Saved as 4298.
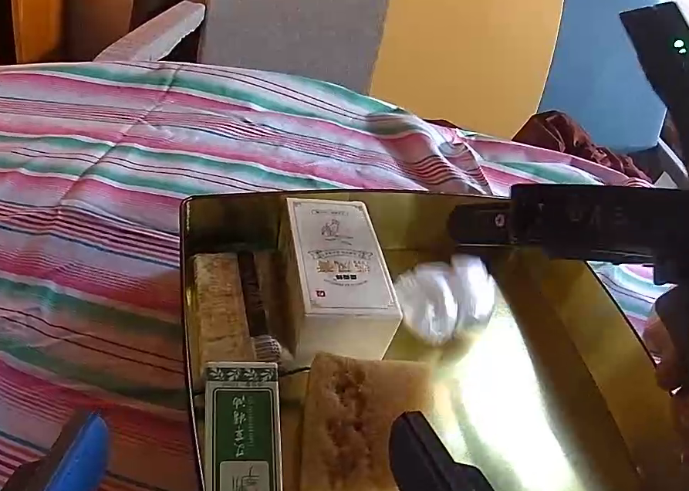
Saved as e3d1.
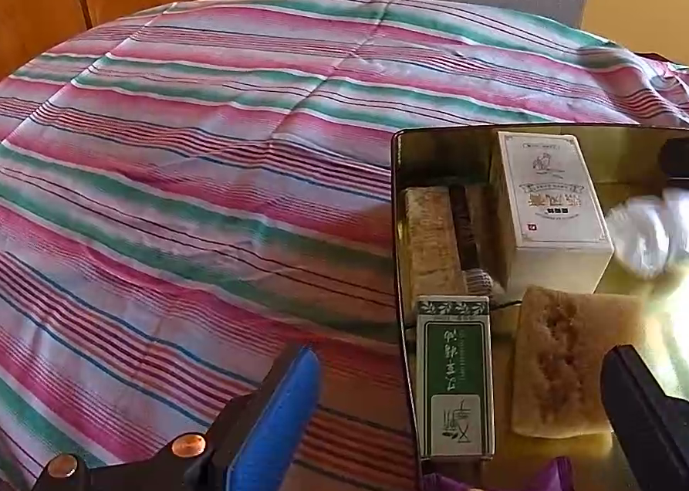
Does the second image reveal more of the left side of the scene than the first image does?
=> yes
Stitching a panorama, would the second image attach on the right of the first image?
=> no
